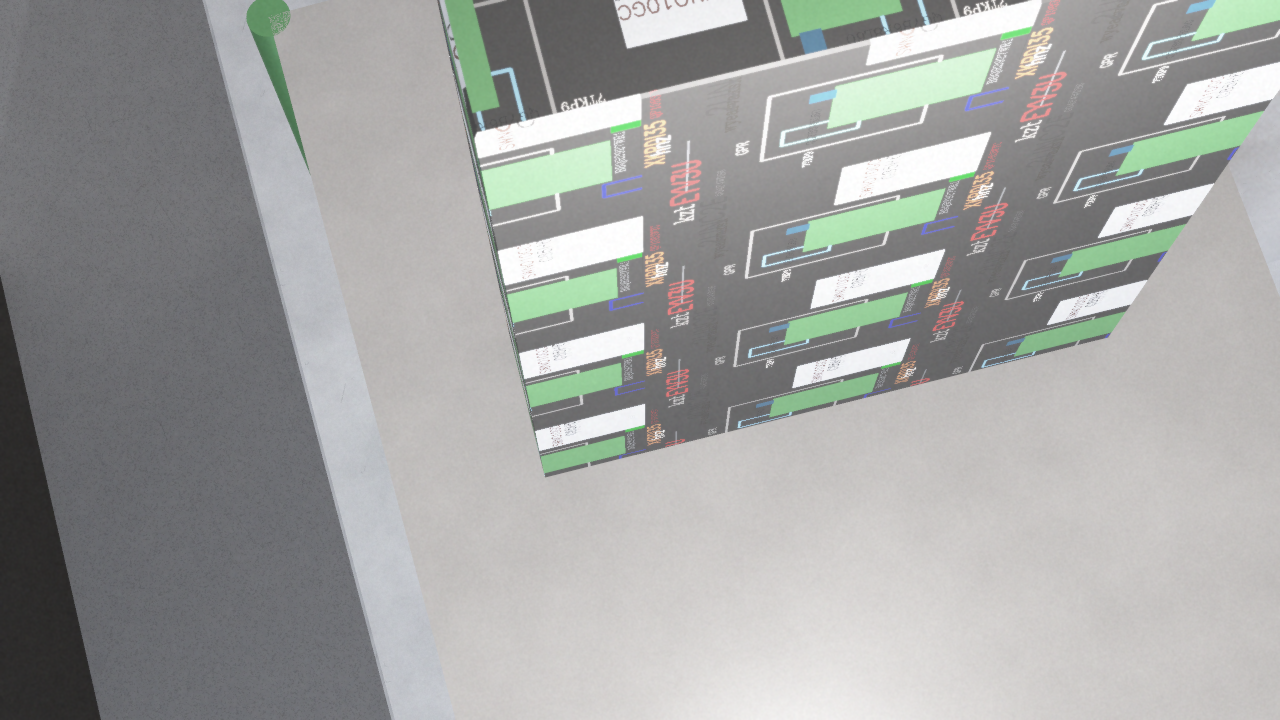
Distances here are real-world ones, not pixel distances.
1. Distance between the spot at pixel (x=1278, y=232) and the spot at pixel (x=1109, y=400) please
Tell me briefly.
Approximately 1.9ft.
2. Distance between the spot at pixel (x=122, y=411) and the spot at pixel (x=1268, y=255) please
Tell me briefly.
Approximately 3.9ft.
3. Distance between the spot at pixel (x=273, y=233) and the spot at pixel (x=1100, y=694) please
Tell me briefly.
Approximately 2.5ft.
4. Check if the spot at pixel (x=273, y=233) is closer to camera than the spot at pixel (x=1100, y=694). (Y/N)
N
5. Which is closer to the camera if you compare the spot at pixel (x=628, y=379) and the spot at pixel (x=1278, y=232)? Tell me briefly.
The spot at pixel (x=628, y=379) is in front.
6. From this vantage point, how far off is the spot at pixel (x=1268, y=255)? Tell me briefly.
That's 4.4ft.
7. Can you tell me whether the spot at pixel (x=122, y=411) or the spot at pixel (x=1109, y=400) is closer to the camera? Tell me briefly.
Should be the spot at pixel (x=1109, y=400).
